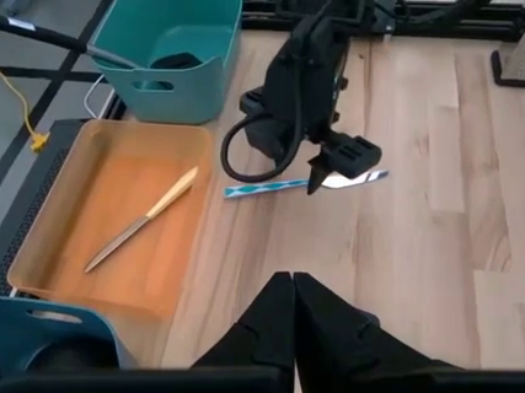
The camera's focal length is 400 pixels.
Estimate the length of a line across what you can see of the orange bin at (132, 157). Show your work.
Physical size ~ 19.5 cm
Edge pixels: (49, 193), (196, 232)
Size in pixels = sqrt((196 - 49)**2 + (232 - 193)**2) = 152 px
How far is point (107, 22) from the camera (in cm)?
58.0
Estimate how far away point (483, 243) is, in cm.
48.8
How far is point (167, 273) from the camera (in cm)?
50.3
